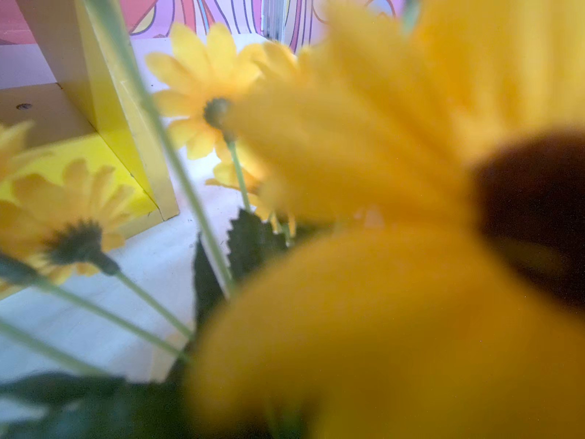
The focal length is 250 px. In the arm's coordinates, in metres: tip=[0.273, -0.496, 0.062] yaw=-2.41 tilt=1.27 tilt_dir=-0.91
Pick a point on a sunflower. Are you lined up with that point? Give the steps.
Sunflower: at (207, 75)
Going straight down, the gripper lands at: (299, 387)
Gap right in the picture ≈ -0.065 m
Gap up in the picture ≈ 0.088 m
Picture right, in the arm's axes = (cos(yaw), sin(yaw)) = (cos(-2.41), sin(-2.41)) = (-0.744, -0.668)
Picture up, in the arm's axes = (-sin(yaw), cos(yaw)) = (0.668, -0.744)
Move = gap right · picture right + gap up · picture up = -0.065 · (-0.744, -0.668) + 0.088 · (0.668, -0.744) = (0.107, -0.022) m
Goal = tip + move = (0.273, -0.496) + (0.107, -0.022) = (0.380, -0.518) m
Length of the move = √(0.107² + (-0.022)²) = 0.109 m
Lined up (within 0.02 m)? 0.109 ≥ 0.02, so no
